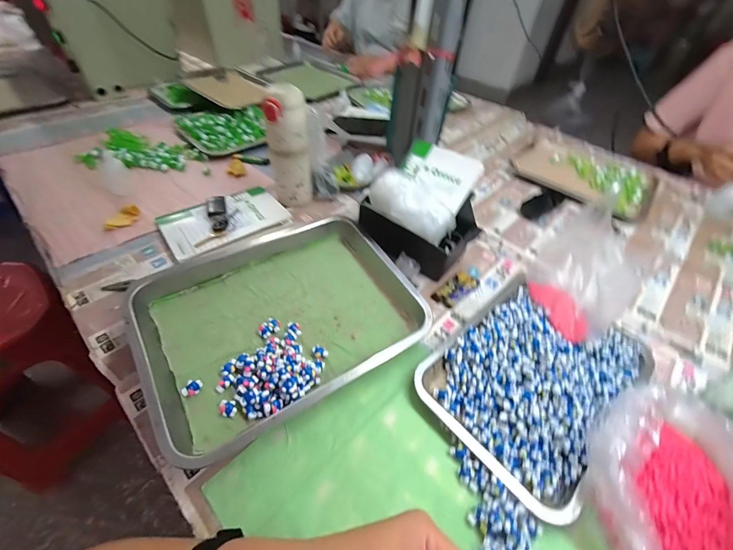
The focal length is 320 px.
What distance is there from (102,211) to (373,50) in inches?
49.65

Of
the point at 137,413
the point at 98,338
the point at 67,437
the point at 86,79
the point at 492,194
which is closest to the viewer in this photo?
the point at 137,413

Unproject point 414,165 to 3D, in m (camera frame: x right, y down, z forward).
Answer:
(0.088, -0.200, 0.594)

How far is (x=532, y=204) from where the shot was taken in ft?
2.287

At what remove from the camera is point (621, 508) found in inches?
11.63

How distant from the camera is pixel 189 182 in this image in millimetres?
701

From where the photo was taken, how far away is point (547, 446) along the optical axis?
357 millimetres

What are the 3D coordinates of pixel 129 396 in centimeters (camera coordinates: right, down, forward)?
(-29.0, 14.9, 39.6)

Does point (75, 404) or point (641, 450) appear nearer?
point (641, 450)

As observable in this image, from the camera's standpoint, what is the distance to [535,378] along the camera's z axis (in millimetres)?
393

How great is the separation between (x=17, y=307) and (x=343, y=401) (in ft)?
4.145

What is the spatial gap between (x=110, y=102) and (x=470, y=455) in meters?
1.361

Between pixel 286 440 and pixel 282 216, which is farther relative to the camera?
pixel 282 216

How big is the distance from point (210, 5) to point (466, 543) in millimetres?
1493

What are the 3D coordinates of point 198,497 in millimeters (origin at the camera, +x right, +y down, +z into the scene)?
(-172, 227, 329)

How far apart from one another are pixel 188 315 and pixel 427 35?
1.802ft

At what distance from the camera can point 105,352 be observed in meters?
0.422

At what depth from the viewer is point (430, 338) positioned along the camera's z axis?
0.474 meters

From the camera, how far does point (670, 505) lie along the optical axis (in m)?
0.322

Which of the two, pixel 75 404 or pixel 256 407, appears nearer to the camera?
pixel 256 407

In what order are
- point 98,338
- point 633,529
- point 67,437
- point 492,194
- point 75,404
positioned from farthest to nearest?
point 75,404
point 67,437
point 492,194
point 98,338
point 633,529

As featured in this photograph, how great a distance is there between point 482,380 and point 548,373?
78 millimetres

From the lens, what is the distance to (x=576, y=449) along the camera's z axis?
354mm
